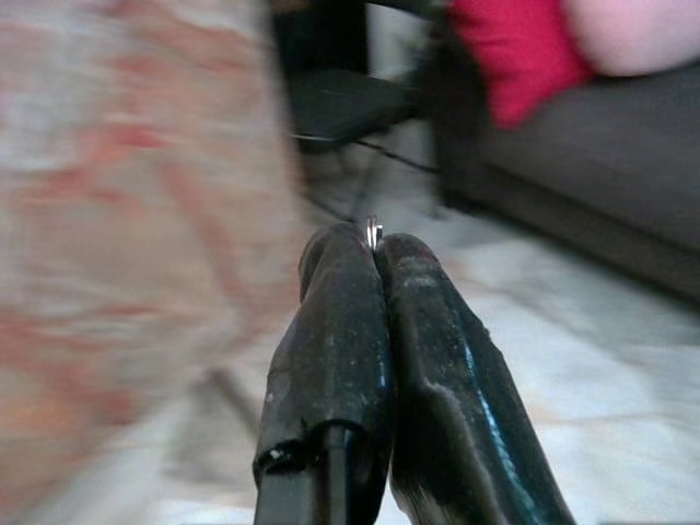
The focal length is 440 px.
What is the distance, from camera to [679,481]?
0.76 metres

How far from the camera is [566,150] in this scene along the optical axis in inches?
36.61

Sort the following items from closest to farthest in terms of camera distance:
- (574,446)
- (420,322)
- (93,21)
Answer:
(420,322)
(93,21)
(574,446)

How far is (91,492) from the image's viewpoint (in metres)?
0.81

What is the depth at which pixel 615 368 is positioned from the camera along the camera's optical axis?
0.89m

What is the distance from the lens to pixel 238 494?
0.79 metres

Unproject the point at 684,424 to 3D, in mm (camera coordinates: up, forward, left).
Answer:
(-321, 809, -624)

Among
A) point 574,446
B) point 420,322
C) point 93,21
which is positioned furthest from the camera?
point 574,446

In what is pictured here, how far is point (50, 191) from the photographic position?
0.44m

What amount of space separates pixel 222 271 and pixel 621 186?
795mm

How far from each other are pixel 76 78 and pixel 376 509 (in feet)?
1.61

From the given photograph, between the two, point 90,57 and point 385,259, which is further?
point 90,57

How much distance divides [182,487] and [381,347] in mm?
909

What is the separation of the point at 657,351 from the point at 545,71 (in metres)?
0.63

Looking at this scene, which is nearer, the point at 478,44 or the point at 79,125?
the point at 79,125

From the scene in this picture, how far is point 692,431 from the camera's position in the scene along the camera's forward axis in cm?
80.1

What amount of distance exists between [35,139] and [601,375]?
1.00 meters

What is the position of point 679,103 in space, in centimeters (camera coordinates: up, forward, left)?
(27.8, 82.1, -62.2)

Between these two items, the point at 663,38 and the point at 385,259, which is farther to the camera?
the point at 663,38

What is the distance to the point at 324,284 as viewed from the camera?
68 mm

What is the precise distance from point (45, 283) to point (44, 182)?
11.4cm

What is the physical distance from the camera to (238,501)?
78.1cm

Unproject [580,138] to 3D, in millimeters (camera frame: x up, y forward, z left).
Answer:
(236, 905, -481)
